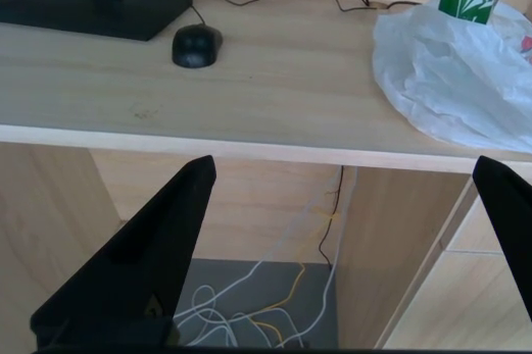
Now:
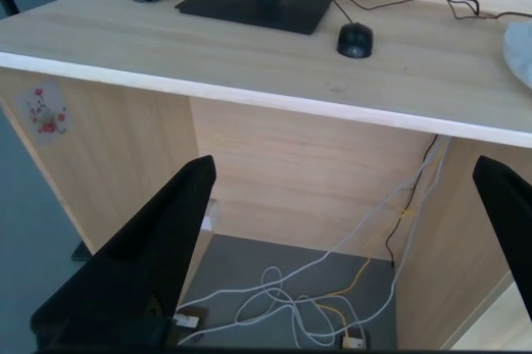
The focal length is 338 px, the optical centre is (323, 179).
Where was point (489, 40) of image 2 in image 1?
[369, 35]
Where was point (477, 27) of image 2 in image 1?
[365, 19]
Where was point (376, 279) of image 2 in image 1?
[314, 285]
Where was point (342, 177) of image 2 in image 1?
[262, 185]
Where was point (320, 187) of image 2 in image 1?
[240, 197]
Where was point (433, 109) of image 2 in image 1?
[261, 130]
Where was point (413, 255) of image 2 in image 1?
[343, 260]
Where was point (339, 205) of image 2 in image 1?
[265, 214]
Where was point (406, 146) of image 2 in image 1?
hidden
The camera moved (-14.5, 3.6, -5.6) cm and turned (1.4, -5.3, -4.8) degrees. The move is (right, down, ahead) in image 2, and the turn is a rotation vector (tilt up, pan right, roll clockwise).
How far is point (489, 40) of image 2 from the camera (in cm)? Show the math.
Match in image 1: (369, 35)
Lens distortion: small
With the camera's turn undone = (369, 35) rotated by (-1.4, 5.3, 4.8) degrees = (412, 48)
Disparity in x = 412 − 489 = -77 px
Pixels from centre = 412 − 323 = 89 px
Depth = (focal length × move right − pixels from centre × move ahead) / disparity = (338 × (-14.5) − 89 × (-5.6)) / (-77) = (-4901 − (-498.4)) / (-77) = -4402.6 / (-77) = 57.2 cm
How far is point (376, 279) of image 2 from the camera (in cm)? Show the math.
Match in image 1: (314, 285)
Lens distortion: small
With the camera's turn undone = (314, 285) rotated by (-1.4, 5.3, 4.8) degrees = (336, 294)
Disparity in x = 336 − 376 = -40 px
Pixels from centre = 336 − 323 = 13 px
Depth = (focal length × move right − pixels from centre × move ahead) / disparity = (338 × (-14.5) − 13 × (-5.6)) / (-40) = (-4901 − (-72.8)) / (-40) = -4828.2 / (-40) = 120.7 cm
